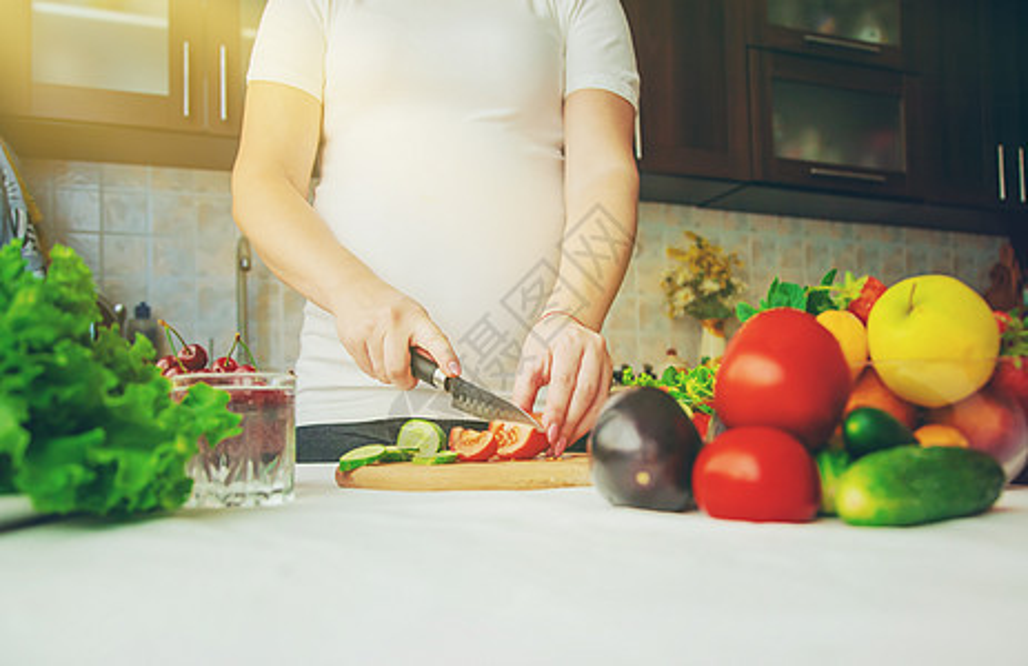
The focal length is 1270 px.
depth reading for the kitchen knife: 124.9 centimetres
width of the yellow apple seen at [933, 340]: 8.8 centimetres
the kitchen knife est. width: 2.7 centimetres
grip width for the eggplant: 8.1 centimetres
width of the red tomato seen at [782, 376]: 8.4 centimetres
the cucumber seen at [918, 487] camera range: 77.6 centimetres
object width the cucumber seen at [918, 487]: 4.7 centimetres
